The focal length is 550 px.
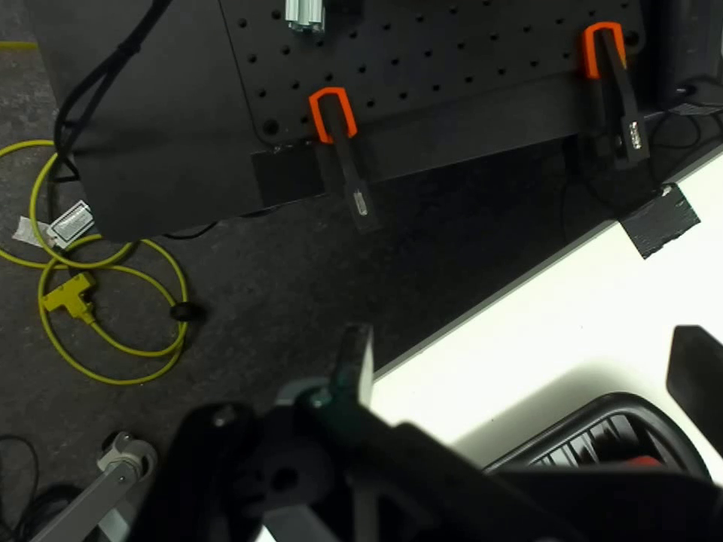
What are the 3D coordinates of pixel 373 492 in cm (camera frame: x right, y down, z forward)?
(0.2, 3.8, 9.4)

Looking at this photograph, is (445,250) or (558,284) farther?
(445,250)

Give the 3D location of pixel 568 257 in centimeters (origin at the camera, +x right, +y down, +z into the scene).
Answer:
(15.5, -1.1, 40.1)

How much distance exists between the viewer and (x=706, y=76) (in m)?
0.389

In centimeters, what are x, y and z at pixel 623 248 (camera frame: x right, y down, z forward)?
(19.7, -1.7, 39.9)

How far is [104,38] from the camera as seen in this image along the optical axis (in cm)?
42.8

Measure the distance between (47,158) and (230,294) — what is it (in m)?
0.484

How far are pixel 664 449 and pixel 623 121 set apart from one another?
0.241 meters

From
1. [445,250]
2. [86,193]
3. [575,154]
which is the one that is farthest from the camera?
[445,250]

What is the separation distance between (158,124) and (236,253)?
0.842m

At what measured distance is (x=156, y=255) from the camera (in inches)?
50.13

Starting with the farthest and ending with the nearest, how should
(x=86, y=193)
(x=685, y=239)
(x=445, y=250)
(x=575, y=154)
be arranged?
(x=445, y=250) → (x=575, y=154) → (x=86, y=193) → (x=685, y=239)

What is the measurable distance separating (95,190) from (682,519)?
0.466 m

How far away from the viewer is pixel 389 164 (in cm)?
44.3

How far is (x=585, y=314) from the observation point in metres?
0.405

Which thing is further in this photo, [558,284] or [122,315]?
[122,315]

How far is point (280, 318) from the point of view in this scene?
50.54 inches

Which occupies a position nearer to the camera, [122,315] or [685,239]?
[685,239]

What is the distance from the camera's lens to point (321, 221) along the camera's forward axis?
1.262m

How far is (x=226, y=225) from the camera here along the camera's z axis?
4.161 feet

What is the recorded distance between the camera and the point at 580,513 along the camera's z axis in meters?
0.083

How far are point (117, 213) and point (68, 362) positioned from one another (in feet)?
3.272

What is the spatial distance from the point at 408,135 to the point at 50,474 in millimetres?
1300
